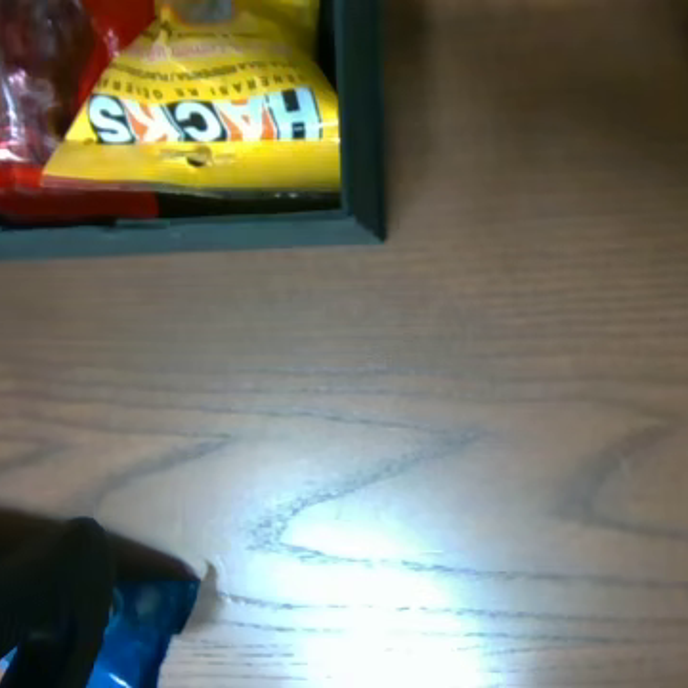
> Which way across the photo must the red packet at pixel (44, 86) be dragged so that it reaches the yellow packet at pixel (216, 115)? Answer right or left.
right
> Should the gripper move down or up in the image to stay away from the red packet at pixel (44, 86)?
down
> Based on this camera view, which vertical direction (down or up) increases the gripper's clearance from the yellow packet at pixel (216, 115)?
down
